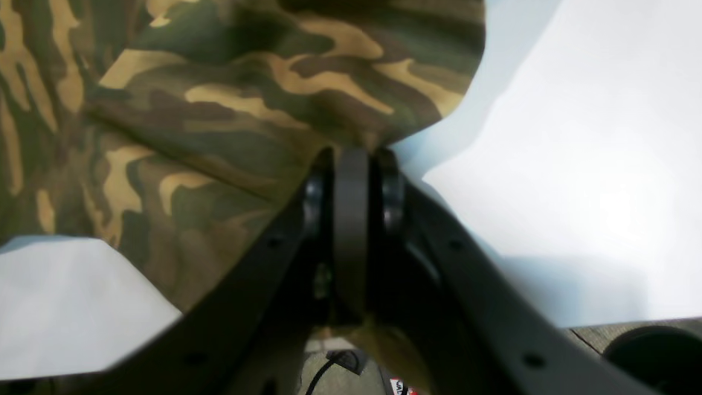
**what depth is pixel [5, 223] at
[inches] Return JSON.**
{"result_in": 7.6}

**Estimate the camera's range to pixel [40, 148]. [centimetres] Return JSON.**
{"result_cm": 17.8}

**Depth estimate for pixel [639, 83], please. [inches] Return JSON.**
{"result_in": 4.5}

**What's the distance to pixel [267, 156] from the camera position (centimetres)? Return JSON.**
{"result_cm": 13.7}

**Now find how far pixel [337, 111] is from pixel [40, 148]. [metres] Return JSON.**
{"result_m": 0.139}

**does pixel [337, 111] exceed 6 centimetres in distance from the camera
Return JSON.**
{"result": true}

